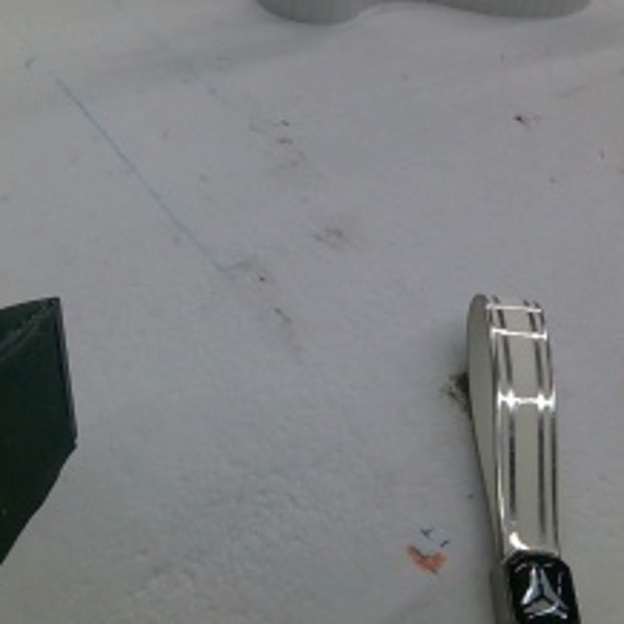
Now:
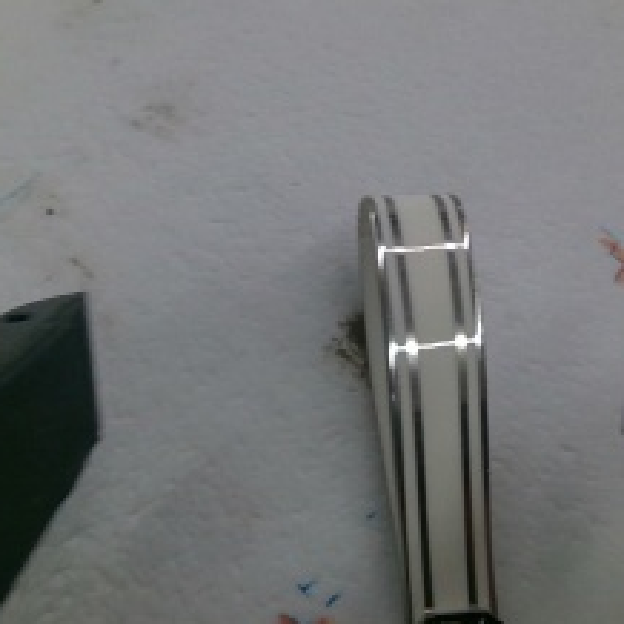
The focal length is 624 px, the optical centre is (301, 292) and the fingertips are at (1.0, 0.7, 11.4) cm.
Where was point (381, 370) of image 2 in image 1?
[486, 404]
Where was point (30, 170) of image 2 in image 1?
[250, 253]
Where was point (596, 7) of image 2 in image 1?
[621, 217]
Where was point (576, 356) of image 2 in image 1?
[609, 424]
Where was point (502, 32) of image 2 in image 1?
[557, 222]
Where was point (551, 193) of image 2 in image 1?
[592, 324]
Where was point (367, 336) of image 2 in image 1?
[470, 386]
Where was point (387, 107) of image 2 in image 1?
[483, 255]
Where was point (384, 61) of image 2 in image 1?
[480, 227]
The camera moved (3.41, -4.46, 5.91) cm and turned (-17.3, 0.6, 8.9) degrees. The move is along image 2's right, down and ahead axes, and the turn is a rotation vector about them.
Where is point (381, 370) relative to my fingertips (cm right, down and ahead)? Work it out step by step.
Match in image 1: (486, 404)
Lens distortion: small
Corrected for the turn = (486, 404) rotated by (17.3, -0.6, -8.9) degrees = (479, 185)
Shift in y = 185 − 370 = -185 px
Pixels from centre = 185 − 292 = -107 px
Depth = (focal length × move down − pixels from centre × move ahead) / shift = (624 × (-4.46) − (-107) × 5.91) / (-185) = (-2783.04 − (-632.37)) / (-185) = -2150.67 / (-185) = 11.6 cm
Right of the camera = (x − centre x) × depth / focal length = (381 − 301) × 11.6 / 624 = 1.5 cm
Down from the camera = (y − centre y) × depth / focal length = (370 − 292) × 11.6 / 624 = 1.4 cm
From the fingertips = (right, down, depth) − fingertips = (1.5, 1.4, 11.6) − (1.0, 0.7, 11.4) = (0.5, 0.7, 0.2) cm
Between the fingers? yes
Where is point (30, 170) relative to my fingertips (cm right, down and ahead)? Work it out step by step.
Match in image 1: (250, 253)
Lens distortion: small
Corrected for the turn = (250, 253) rotated by (17.3, -0.6, -8.9) degrees = (219, 65)
Shift in x = 219 − 30 = 189 px
Pixels from centre = 219 − 301 = -82 px
Depth = (focal length × move right − pixels from centre × move ahead) / shift = (624 × 3.41 − (-82) × 5.91) / 189 = (2127.84 − (-484.62)) / 189 = 2612.46 / 189 = 13.8 cm
Right of the camera = (x − centre x) × depth / focal length = (30 − 301) × 13.8 / 624 = -6.0 cm
Down from the camera = (y − centre y) × depth / focal length = (170 − 292) × 13.8 / 624 = -2.7 cm
From the fingertips = (right, down, depth) − fingertips = (-6.0, -2.7, 13.8) − (1.0, 0.7, 11.4) = (-7.0, -3.4, 2.4) cm
Between the fingers? no
